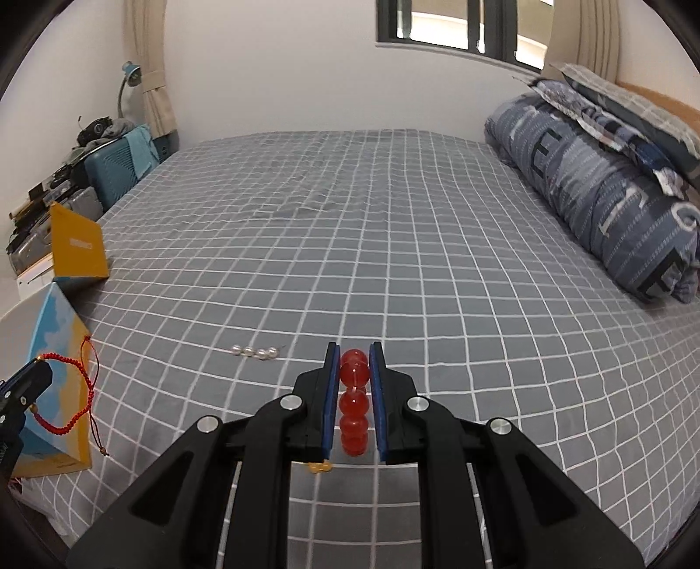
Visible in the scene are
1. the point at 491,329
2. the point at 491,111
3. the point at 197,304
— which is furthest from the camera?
the point at 491,111

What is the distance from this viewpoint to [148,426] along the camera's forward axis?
19.3 centimetres

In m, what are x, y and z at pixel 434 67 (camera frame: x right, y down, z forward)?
(0.289, -0.820, 0.737)

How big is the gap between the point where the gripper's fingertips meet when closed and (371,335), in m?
0.179

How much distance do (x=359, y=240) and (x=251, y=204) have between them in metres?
0.309

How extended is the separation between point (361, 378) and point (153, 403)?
0.267m

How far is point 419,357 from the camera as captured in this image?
0.281 meters

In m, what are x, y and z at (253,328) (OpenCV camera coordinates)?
(-0.127, 0.052, 0.309)

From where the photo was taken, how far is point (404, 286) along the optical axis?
1.222 ft

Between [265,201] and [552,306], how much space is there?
0.627 metres

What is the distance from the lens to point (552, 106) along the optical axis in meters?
0.535

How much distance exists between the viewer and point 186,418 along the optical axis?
21.0 cm

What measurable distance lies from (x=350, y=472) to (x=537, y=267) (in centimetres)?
44.5

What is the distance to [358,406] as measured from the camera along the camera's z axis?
0.112 metres

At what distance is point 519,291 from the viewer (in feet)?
1.185

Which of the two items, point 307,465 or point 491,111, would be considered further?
point 491,111

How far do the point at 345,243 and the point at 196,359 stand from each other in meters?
0.302

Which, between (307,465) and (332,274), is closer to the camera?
(307,465)

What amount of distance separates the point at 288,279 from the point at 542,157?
0.729m

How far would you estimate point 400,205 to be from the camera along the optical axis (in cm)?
58.7

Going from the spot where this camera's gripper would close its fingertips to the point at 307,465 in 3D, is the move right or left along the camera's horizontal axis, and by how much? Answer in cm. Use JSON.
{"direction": "left", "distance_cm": 4.4}

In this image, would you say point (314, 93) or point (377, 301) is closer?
point (377, 301)

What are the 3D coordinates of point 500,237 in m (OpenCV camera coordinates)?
(0.293, -0.099, 0.493)

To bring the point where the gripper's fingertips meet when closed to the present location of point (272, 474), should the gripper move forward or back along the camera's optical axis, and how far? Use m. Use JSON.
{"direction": "back", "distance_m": 0.079}

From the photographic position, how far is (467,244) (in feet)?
1.538

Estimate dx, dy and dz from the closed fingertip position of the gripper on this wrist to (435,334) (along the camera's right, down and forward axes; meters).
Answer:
(0.090, 0.021, 0.176)

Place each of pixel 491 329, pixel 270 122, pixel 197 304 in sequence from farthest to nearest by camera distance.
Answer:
pixel 270 122, pixel 197 304, pixel 491 329
